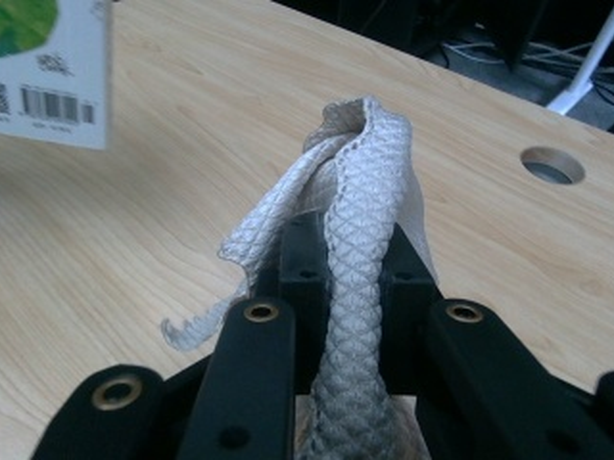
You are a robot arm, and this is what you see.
> In this picture, how far from the camera is point (45, 370) (cm)?
approx. 20.8 centimetres
> closer to camera: point (436, 393) or point (568, 110)?
point (436, 393)
> For this photo, is point (164, 326) or point (329, 328) closer to the camera?
point (329, 328)
> What's the depth to point (275, 288) (cm)?
approx. 8.6 centimetres
> Tell me the distance from the camera to point (438, 391). Give it in cm.
approx. 7.1 centimetres
